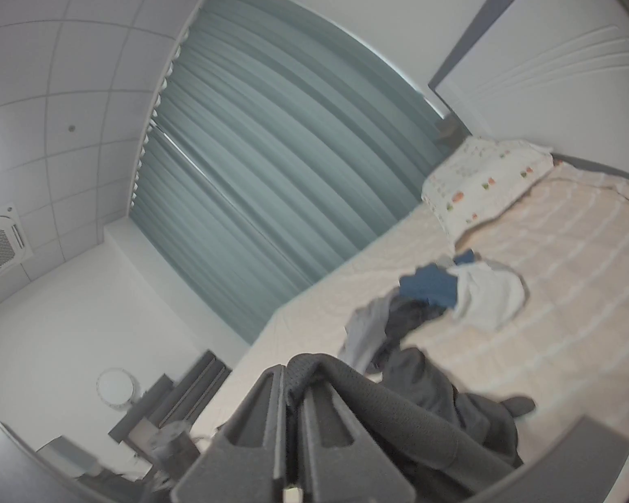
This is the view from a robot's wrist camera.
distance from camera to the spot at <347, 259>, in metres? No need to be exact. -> around 1.83 m
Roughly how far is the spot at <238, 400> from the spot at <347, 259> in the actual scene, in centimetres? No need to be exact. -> around 134 cm
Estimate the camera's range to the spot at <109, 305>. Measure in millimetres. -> around 2032 mm
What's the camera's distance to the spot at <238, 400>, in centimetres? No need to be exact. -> around 86 cm
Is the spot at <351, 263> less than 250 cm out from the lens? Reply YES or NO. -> YES
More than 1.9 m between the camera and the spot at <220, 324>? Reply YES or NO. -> YES
